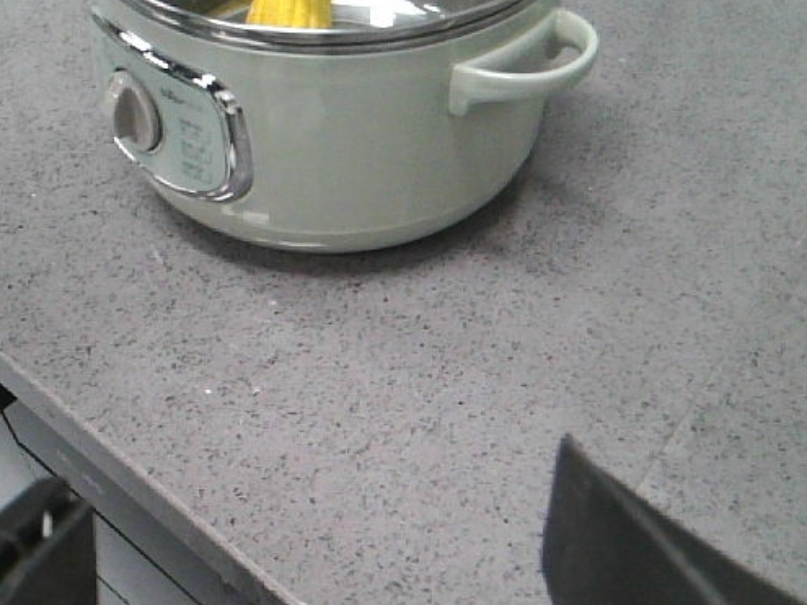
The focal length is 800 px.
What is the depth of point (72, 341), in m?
0.40
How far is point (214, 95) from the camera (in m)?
0.35
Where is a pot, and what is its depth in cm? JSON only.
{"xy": [361, 132], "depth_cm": 35.4}
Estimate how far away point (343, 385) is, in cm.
38.1
